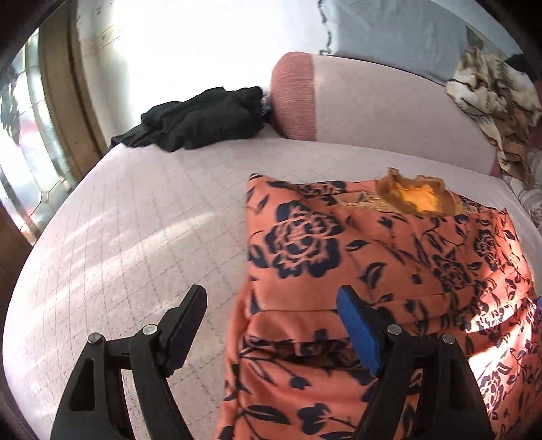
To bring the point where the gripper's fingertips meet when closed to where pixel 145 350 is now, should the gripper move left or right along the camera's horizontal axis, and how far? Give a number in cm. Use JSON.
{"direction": "left", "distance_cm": 4.5}

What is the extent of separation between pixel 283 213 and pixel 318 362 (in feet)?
0.442

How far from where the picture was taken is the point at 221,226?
242mm

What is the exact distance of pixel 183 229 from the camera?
241 mm

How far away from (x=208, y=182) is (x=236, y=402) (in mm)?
290

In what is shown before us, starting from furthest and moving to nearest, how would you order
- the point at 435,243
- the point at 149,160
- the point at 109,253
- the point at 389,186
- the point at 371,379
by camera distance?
the point at 149,160
the point at 389,186
the point at 109,253
the point at 435,243
the point at 371,379

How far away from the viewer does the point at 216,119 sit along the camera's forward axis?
355 mm

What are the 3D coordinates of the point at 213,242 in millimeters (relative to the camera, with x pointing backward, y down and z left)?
(-226, 11, 63)

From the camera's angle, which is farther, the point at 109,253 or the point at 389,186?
the point at 389,186

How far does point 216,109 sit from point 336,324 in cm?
42.1

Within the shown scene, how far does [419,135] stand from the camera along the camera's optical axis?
377 mm

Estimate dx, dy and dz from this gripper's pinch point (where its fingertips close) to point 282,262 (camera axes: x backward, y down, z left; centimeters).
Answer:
(-3.9, -1.0, -1.0)

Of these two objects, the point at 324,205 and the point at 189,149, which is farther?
the point at 189,149

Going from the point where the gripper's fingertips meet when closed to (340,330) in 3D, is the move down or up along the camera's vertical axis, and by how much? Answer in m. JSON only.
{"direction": "down", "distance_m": 0.034}

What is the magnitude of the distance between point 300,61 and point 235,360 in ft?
1.924

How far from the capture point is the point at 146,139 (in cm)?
42.1

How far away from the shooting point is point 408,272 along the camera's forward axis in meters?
0.151

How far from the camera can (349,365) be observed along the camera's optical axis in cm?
13.0

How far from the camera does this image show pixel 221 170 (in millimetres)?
330

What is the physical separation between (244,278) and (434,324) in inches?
7.19

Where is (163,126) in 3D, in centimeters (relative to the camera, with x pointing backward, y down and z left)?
(-41.2, -25.9, 26.2)

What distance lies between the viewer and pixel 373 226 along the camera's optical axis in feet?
0.681

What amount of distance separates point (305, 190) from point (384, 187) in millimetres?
123

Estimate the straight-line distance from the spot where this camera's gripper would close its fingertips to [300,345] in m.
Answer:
0.048

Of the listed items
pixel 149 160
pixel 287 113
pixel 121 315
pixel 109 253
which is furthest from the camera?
pixel 287 113

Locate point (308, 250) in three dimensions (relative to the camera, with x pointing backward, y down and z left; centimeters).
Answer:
(-16.6, 1.5, -3.1)

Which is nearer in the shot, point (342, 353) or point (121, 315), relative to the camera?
point (342, 353)
